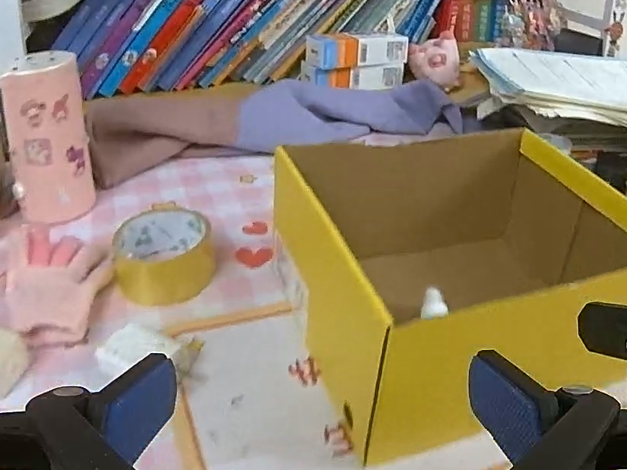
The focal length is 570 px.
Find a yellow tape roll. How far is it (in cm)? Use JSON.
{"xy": [164, 260], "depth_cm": 43.3}
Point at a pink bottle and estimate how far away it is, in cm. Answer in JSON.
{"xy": [42, 92], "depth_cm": 47.8}
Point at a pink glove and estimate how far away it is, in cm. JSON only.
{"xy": [55, 284], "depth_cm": 43.7}
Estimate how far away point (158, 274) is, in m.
0.436
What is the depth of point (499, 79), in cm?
70.0
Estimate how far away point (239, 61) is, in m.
0.809
